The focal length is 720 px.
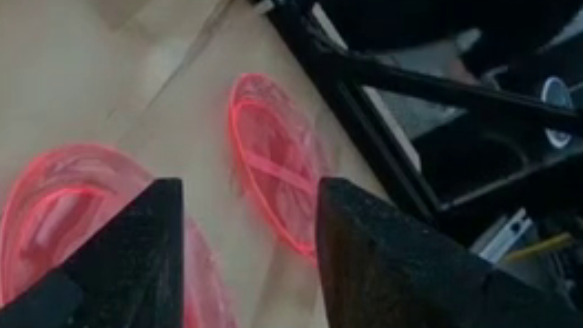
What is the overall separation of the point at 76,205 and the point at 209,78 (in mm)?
212

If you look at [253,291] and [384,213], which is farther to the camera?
[253,291]

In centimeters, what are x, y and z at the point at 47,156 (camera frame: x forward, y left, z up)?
(33.5, 11.7, 0.3)

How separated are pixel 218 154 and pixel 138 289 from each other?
423 millimetres

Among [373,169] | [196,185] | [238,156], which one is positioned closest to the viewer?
[196,185]

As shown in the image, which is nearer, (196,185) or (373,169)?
(196,185)

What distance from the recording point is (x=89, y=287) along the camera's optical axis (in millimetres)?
69

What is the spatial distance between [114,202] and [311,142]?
303mm

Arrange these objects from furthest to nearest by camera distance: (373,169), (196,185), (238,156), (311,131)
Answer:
(373,169), (311,131), (238,156), (196,185)

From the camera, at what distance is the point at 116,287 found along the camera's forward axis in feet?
0.23

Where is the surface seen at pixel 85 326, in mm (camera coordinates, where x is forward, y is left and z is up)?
(62, 18, -14)

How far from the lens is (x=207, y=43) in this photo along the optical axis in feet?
1.82

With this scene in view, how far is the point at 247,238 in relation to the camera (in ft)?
1.56

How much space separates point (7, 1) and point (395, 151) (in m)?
0.52

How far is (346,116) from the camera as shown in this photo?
747mm

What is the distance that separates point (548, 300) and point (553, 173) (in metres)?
0.71

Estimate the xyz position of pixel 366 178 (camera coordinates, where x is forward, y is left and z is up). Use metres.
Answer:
(0.746, -0.073, -0.013)

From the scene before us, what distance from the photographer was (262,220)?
50.5 cm

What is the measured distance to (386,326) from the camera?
0.273 ft

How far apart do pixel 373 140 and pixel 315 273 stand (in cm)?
25.1

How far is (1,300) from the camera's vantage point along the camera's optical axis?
278 millimetres

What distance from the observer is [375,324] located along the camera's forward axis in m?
0.09

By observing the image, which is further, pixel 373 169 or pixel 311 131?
pixel 373 169
